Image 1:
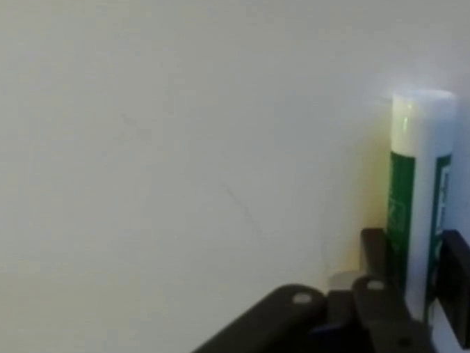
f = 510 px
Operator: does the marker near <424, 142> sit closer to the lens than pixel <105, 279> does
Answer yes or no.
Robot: yes
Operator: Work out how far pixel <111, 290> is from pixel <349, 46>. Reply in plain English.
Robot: Approximately 12.0 cm.
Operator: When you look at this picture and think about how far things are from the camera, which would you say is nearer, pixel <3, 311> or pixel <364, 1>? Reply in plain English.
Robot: That would be pixel <364, 1>.
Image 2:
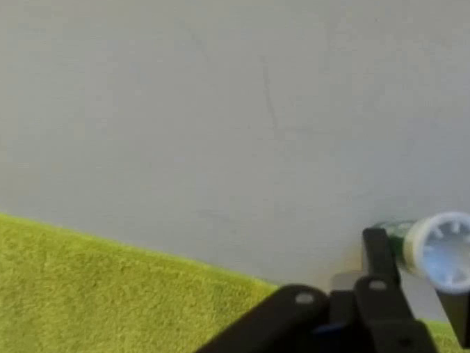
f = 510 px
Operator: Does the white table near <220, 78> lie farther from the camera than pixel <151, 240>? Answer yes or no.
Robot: no
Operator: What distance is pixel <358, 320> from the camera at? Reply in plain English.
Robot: It's 11.2 cm away.
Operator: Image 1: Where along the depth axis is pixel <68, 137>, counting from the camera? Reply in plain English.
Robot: Its depth is about 17.9 cm.
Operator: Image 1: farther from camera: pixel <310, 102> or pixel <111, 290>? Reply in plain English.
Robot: I'd go with pixel <111, 290>.
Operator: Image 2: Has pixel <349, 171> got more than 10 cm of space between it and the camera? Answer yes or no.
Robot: yes
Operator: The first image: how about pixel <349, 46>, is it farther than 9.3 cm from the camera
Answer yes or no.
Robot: yes
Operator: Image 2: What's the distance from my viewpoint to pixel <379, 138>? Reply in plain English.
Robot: The depth is 21.7 cm.
